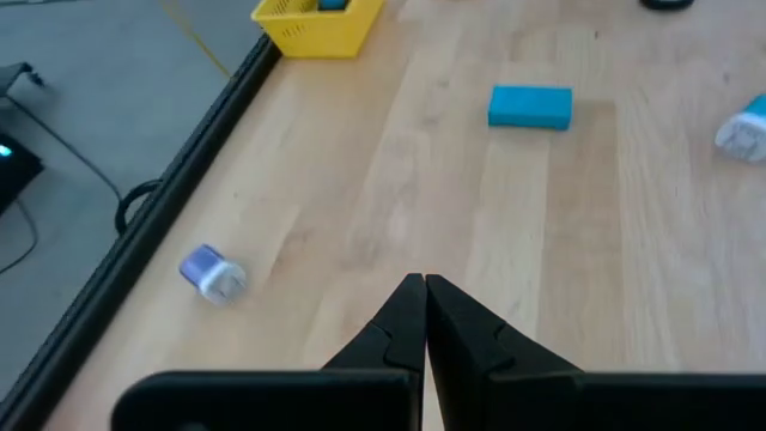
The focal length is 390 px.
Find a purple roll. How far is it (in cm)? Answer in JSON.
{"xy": [213, 272], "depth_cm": 26.2}
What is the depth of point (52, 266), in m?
1.479
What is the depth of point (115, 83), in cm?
217.0
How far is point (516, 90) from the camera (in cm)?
32.0
